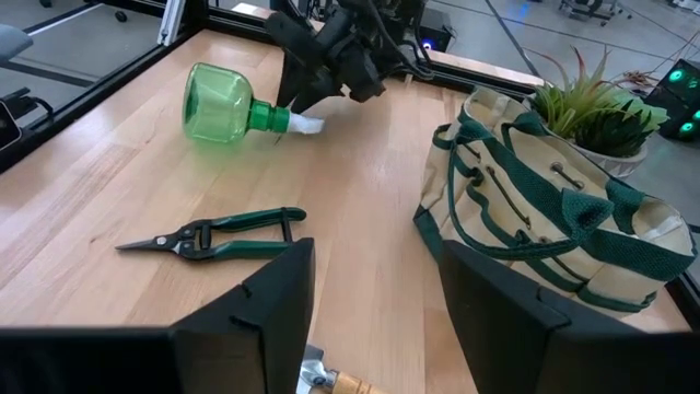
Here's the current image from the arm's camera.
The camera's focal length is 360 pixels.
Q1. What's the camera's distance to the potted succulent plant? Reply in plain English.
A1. Approximately 336 millimetres.

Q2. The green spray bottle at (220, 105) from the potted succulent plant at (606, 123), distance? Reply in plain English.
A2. They're about 382 millimetres apart.

